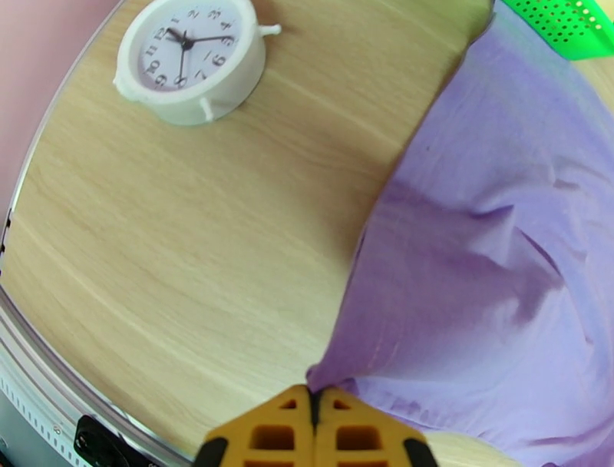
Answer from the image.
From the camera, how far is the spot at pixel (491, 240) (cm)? Approx. 18.3 cm.
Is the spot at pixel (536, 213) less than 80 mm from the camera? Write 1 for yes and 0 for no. 0
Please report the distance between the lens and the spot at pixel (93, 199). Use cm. Approx. 18.2 cm.
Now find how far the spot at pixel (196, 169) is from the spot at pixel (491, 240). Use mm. Approx. 190 mm.
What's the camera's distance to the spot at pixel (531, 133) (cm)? Approx. 18.6 cm.
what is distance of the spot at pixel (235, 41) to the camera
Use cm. Approx. 14.9 cm.
